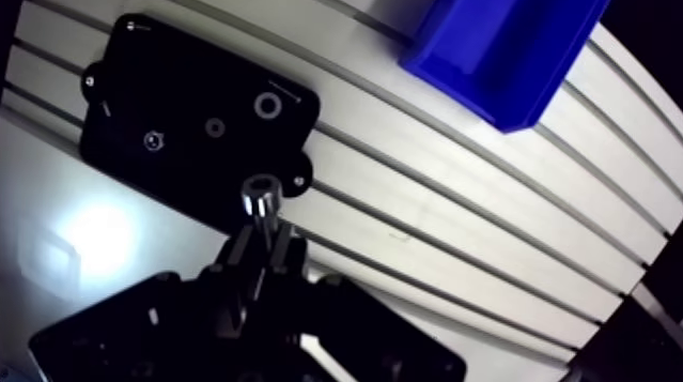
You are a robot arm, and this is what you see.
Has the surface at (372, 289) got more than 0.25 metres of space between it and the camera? Yes
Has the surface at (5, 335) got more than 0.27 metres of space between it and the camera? Yes
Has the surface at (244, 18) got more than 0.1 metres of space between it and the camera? Yes
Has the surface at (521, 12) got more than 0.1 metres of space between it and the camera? Yes
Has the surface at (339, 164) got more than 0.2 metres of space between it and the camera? Yes
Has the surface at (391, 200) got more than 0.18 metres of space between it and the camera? Yes
